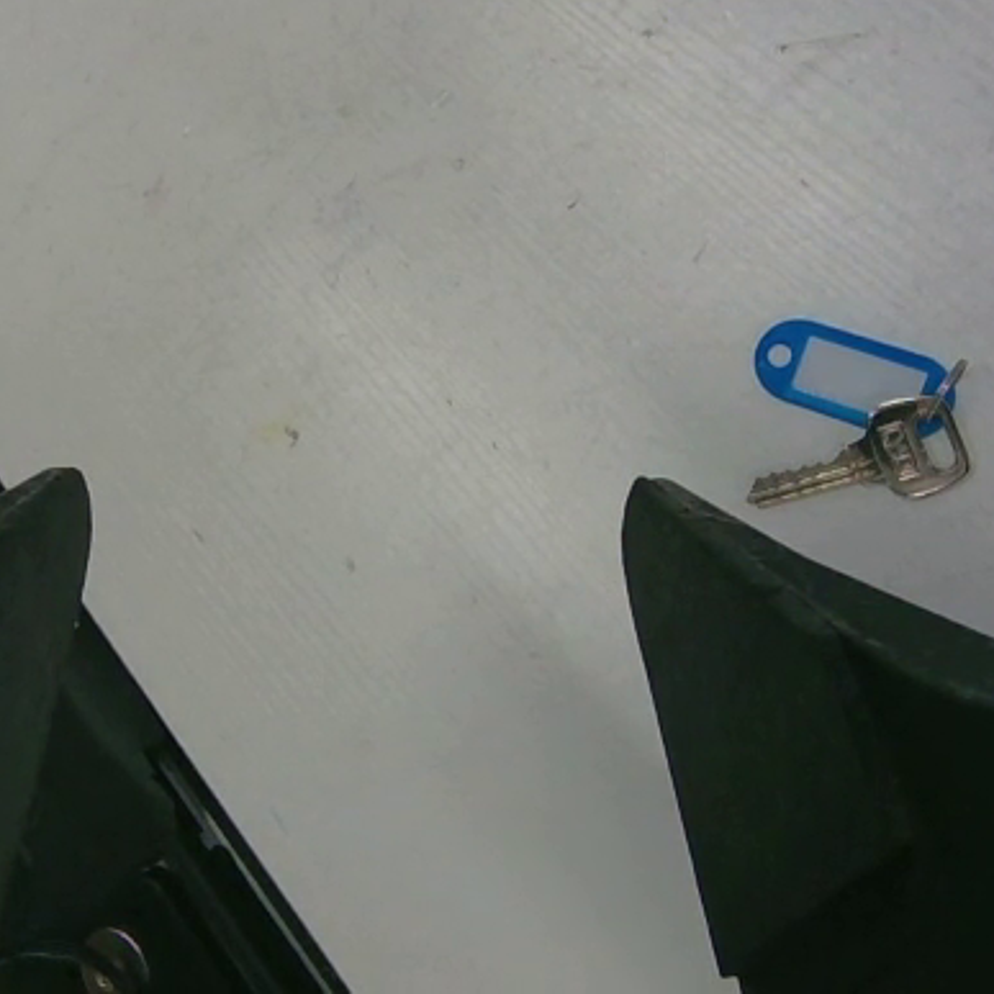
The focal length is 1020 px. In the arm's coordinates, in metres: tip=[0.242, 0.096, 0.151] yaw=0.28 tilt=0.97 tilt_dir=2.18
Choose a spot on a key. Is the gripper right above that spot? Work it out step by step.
Key: pixel (889, 455)
Spot straight below the gripper: (590, 454)
Gap right in the image ≈ 0.077 m
Gap up in the image ≈ 0.002 m
Image right, in the arm's axes = (cos(yaw), sin(yaw)) = (cos(0.28), sin(0.28)) = (0.961, 0.276)
Image up, in the arm's axes = (-sin(yaw), cos(yaw)) = (-0.276, 0.961)
Move = gap right × image right + gap up × image up = 0.077 × (0.961, 0.276) + 0.002 × (-0.276, 0.961) = (0.073, 0.023) m
Target = tip + move = (0.242, 0.096) + (0.073, 0.023) = (0.315, 0.119) m
Length of the move = √(0.073² + 0.023²) = 0.077 m
Lined up (within 0.02 m)? 0.077 ≥ 0.02, so no
